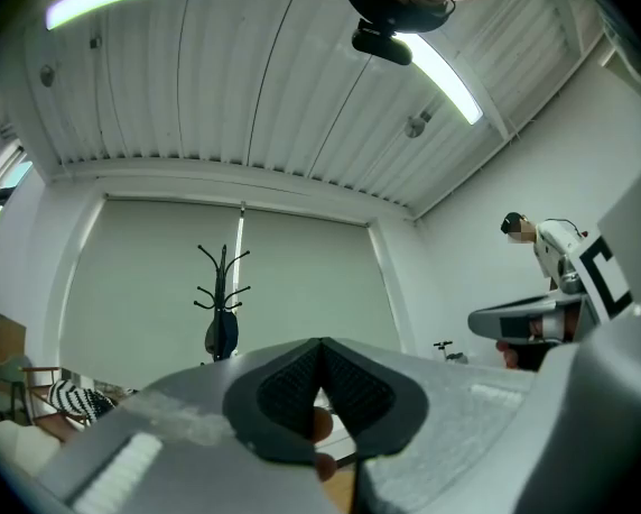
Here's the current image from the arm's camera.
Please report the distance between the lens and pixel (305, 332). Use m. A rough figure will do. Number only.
1.4

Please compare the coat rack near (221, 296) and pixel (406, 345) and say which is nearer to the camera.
coat rack near (221, 296)

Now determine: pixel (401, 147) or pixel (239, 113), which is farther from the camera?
pixel (401, 147)

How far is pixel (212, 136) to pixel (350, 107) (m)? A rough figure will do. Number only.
1.3

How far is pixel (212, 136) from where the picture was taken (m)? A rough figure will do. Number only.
1.2

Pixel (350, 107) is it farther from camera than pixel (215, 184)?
no

